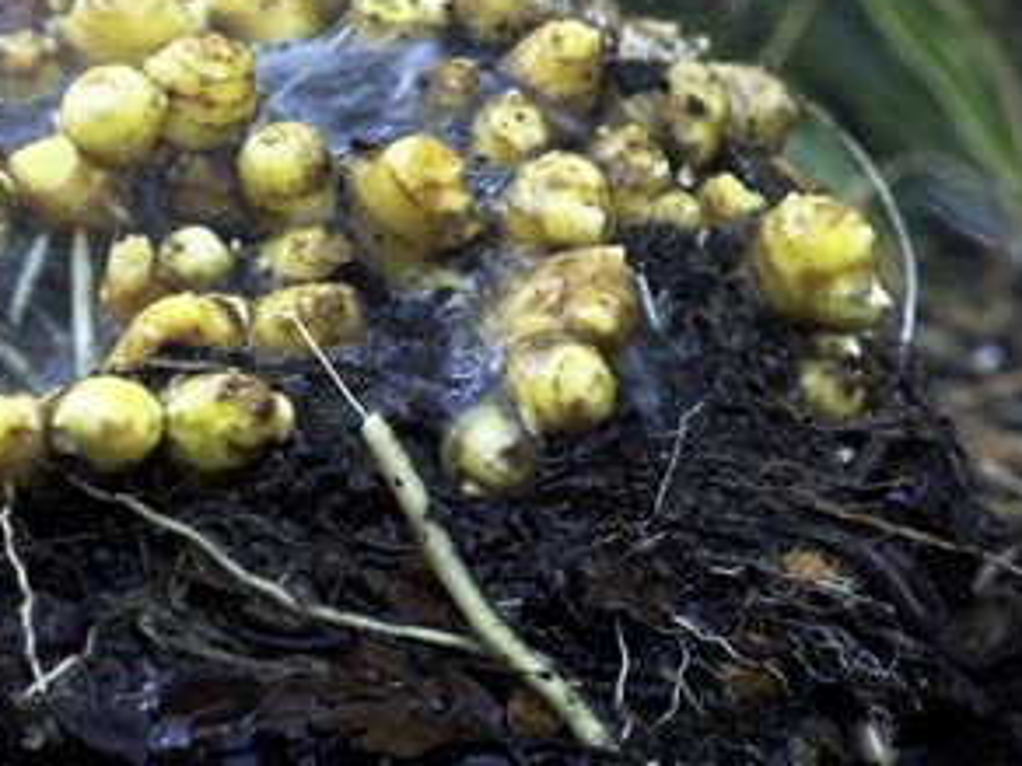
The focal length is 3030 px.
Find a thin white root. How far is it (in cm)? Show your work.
Pixel: (463, 578)
Opposite edges: (288, 316), (600, 750)
Span in the image = sqrt((600 - 288)^2 + (750 - 316)^2) = 535 px
True span ≈ 11.8 cm
Distance from the camera = focal length * true span / span in the image = 3030 * 11.8 / 535 = 66.8 cm
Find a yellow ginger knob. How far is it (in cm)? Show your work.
Pixel: (127, 19)
Opposite edges: (61, 26), (201, 8)
Span in the image = sqrt((201 - 61)^2 + (26 - 8)^2) = 141 px
True span ≈ 3.4 cm
Distance from the camera = focal length * true span / span in the image = 3030 * 3.4 / 141 = 73.1 cm
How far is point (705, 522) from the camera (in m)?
0.70
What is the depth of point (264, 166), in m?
0.71
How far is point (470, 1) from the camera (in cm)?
77.5
